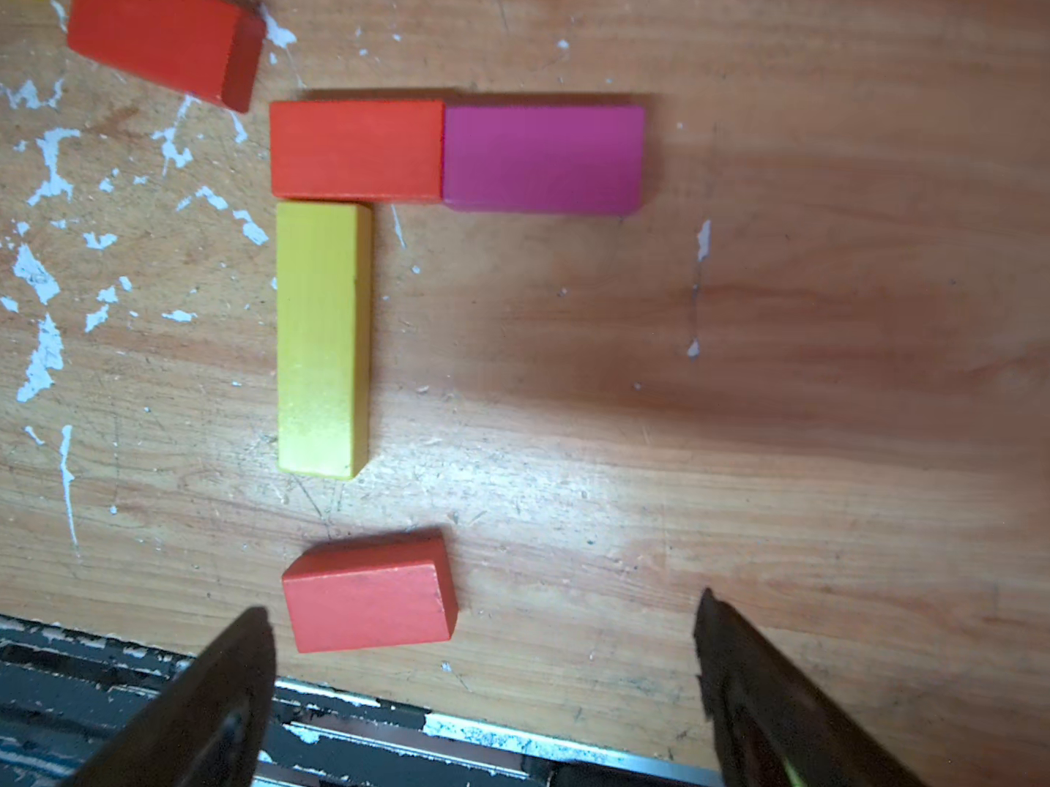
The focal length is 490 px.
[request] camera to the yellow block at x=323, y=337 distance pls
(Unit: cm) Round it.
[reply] About 17 cm.
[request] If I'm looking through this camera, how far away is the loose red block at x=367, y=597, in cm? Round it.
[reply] Looks like 18 cm.
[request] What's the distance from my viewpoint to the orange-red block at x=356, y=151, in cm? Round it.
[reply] The orange-red block at x=356, y=151 sits about 16 cm away.
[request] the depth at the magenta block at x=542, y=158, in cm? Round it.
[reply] Around 15 cm.
